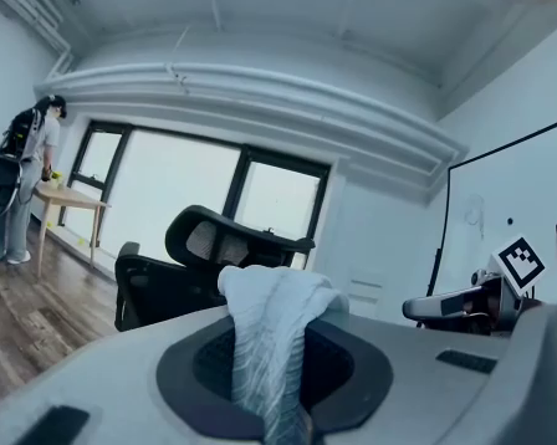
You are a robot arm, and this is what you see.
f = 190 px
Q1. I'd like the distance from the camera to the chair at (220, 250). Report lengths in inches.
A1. about 14.6 in

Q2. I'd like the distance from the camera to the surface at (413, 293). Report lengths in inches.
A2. about 59.9 in

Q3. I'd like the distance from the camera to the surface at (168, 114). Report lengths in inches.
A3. about 62.4 in

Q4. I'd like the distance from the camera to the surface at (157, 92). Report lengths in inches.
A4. about 55.8 in

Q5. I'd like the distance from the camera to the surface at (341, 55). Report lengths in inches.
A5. about 59.7 in

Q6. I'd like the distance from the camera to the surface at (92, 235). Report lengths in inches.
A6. about 57.6 in

